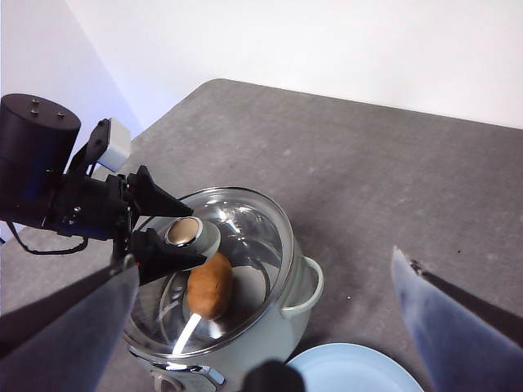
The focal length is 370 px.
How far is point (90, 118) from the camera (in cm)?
153.9
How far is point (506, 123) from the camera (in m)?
0.659
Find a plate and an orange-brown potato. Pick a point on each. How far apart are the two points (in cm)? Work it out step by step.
Plate: at (335, 367), depth ≈ 45.1 cm
Orange-brown potato: at (209, 283), depth ≈ 46.7 cm
Offset in the image plane ≈ 18.4 cm
Depth offset = 46.7 - 45.1 = 1.6 cm
Distance = √(offset in the image plane² + depth offset²) = √(18.4² + 1.6²) = 18.5 cm
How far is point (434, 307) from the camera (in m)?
0.106
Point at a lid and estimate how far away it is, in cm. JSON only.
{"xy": [257, 244], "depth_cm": 54.3}
